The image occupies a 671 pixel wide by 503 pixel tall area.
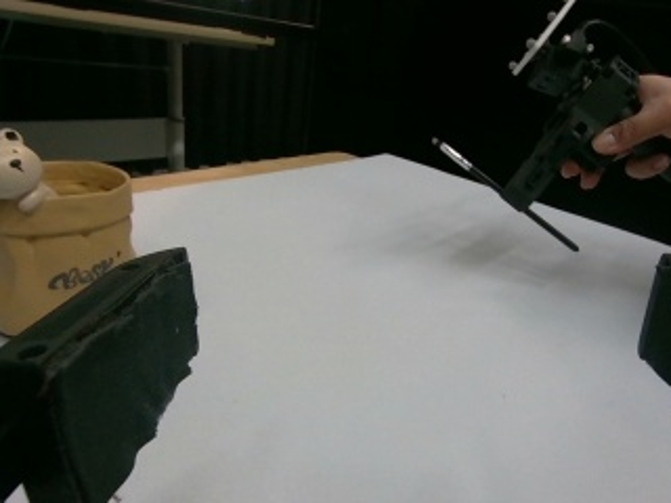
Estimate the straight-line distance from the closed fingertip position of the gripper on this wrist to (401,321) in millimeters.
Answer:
207

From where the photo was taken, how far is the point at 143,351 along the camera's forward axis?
7.3 centimetres

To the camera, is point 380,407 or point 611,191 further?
point 611,191

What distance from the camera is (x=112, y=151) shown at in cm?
172.1

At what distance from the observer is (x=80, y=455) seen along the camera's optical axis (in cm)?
6.0

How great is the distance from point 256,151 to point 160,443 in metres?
2.602

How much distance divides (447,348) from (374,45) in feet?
4.543

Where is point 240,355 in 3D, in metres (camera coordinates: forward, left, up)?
(0.264, 0.053, -0.059)

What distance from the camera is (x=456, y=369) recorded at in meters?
0.272

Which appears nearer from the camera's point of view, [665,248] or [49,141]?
[665,248]

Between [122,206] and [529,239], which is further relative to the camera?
[529,239]

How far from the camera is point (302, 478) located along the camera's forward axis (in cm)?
19.5

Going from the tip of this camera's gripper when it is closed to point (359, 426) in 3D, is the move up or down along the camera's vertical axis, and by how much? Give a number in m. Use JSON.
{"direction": "down", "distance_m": 0.079}

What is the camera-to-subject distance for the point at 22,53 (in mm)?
1501

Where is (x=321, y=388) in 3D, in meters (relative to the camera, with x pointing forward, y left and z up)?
(0.246, 0.007, -0.074)

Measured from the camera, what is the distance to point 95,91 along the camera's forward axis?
1693mm

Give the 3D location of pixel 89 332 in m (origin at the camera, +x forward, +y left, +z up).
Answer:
(0.064, 0.033, -0.011)

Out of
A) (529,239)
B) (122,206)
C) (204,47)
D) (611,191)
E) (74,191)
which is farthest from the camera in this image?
(204,47)

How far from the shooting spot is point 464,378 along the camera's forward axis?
0.265 m

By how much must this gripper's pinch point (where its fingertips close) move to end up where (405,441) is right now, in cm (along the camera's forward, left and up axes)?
(10.7, -1.5, -8.5)

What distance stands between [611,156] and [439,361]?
0.227m

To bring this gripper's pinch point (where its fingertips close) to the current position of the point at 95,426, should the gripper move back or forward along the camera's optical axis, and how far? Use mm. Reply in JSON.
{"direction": "back", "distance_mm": 50}

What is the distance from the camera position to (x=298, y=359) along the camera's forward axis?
0.265m

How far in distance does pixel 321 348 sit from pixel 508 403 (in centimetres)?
11.3

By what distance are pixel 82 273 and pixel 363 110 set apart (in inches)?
55.47

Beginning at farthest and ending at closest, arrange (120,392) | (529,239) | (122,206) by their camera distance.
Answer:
1. (529,239)
2. (122,206)
3. (120,392)

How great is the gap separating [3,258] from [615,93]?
404 mm
